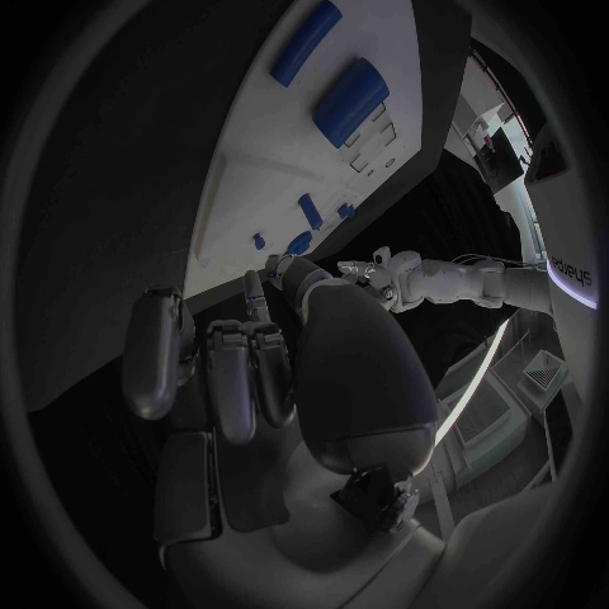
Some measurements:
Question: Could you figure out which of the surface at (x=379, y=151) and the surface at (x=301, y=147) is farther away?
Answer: the surface at (x=379, y=151)

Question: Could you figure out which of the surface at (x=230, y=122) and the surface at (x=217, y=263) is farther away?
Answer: the surface at (x=217, y=263)

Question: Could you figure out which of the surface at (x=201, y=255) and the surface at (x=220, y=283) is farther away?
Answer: the surface at (x=220, y=283)

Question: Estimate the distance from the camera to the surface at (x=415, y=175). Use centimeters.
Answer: approximately 43.6 cm

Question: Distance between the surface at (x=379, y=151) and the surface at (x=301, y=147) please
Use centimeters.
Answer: approximately 12.1 cm

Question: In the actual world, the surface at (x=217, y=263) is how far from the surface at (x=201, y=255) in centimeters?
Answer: approximately 6.6 cm

